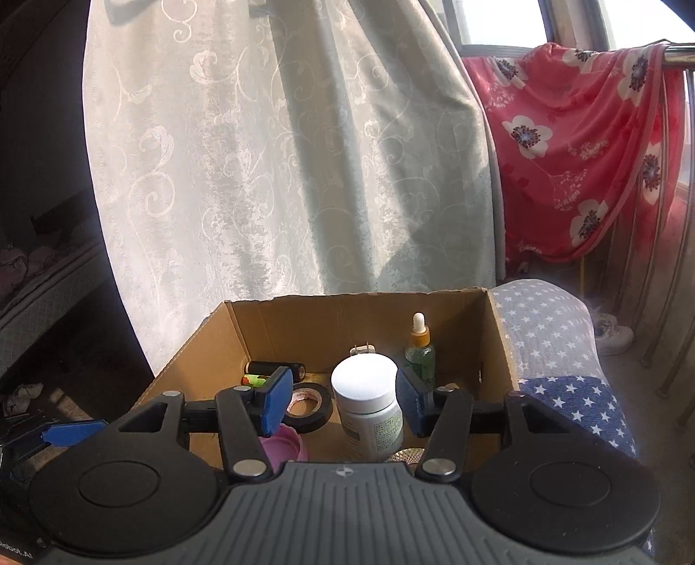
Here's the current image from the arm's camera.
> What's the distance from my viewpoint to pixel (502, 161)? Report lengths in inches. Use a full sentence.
The z-distance from the camera to pixel (502, 161) is 45 in.
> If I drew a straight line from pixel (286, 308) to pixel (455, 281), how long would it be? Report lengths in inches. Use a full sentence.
Between pixel (286, 308) and pixel (455, 281), the distance is 35 in.
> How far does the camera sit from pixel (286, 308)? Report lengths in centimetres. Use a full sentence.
Relative to the camera, pixel (286, 308) sits at a depth of 36 cm.
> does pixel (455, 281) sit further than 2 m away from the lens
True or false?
false
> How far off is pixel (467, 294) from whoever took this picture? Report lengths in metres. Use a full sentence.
The distance from the camera to pixel (467, 294) is 0.30 m.
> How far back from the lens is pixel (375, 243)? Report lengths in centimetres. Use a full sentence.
Looking through the camera, pixel (375, 243) is about 100 cm away.
